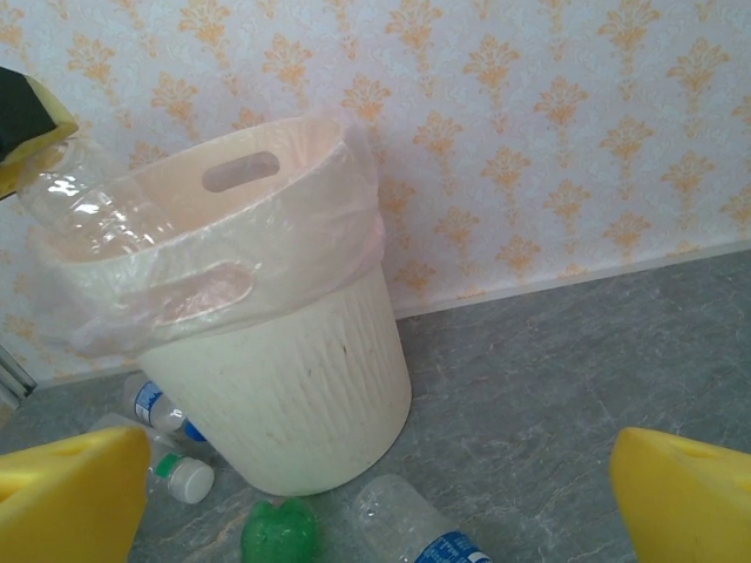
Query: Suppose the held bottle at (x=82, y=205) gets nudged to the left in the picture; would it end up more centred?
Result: no
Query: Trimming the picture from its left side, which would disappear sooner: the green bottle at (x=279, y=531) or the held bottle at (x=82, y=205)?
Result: the held bottle
